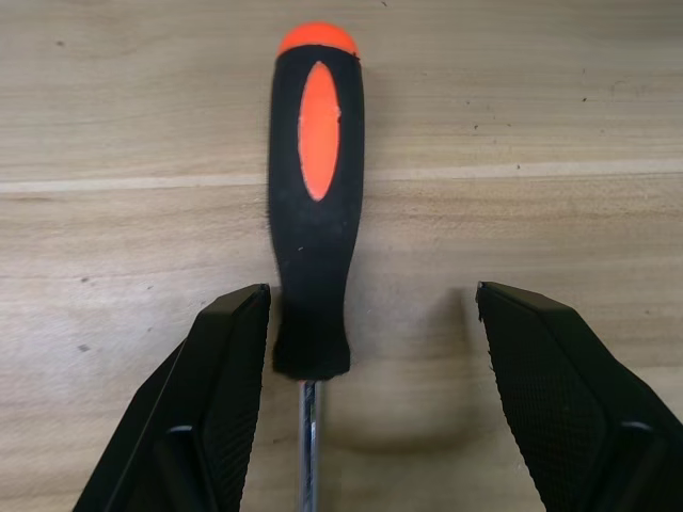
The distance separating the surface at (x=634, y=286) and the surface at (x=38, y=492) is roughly 16.7 centimeters.
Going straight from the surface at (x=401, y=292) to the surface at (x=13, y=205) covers 10.9 centimeters.
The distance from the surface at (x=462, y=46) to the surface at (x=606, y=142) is 5.4 centimeters.
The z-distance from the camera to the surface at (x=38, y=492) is 10.1 centimeters.
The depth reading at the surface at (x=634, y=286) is 12.1 centimeters.
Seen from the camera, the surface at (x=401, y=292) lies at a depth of 11.5 centimeters.
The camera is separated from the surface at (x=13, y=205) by 11.4 centimeters.
